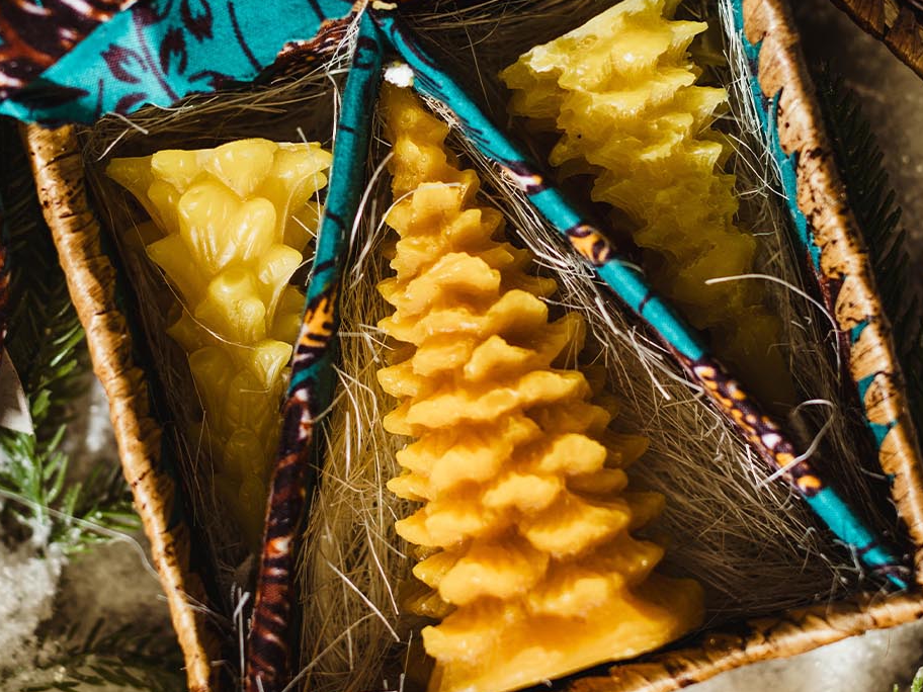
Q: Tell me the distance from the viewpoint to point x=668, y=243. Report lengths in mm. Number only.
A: 336
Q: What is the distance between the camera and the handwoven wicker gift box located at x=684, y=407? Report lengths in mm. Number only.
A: 339
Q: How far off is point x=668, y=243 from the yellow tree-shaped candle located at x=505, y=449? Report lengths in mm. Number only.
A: 64
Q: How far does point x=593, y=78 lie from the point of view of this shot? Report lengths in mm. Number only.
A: 329
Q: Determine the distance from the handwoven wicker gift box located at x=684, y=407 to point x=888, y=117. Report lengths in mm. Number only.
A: 104
